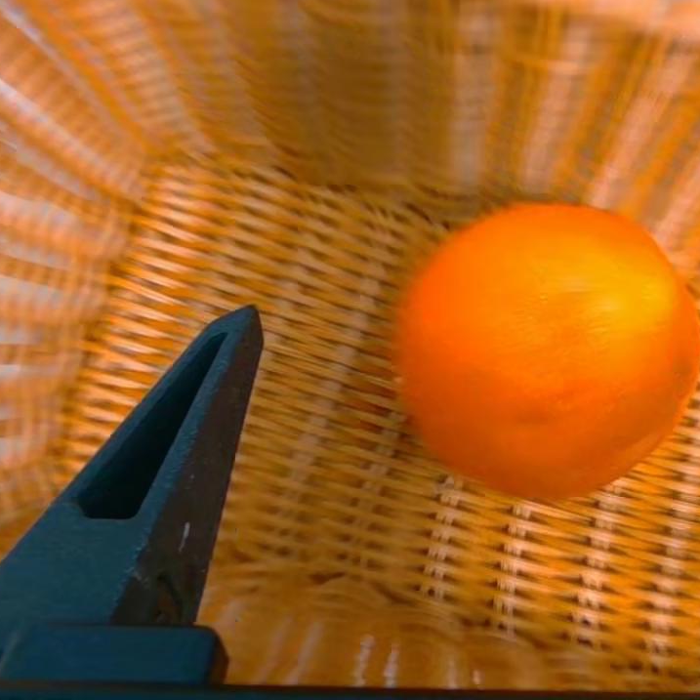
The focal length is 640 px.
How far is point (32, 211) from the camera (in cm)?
17.8
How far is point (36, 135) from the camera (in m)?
0.173
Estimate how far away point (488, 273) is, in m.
0.134
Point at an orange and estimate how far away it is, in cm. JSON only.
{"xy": [549, 350], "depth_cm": 12.9}
